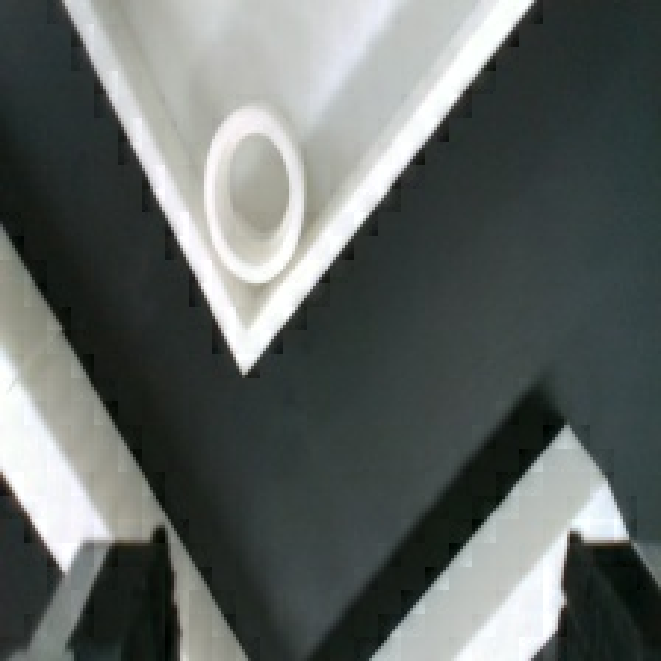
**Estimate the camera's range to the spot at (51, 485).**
Roughly 6.7 inches

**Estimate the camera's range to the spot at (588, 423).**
Roughly 8.0 inches

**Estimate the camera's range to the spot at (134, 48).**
Roughly 6.4 inches

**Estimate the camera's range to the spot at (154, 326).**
Roughly 7.4 inches

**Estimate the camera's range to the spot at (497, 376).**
Roughly 7.8 inches

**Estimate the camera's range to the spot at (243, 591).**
Roughly 8.2 inches

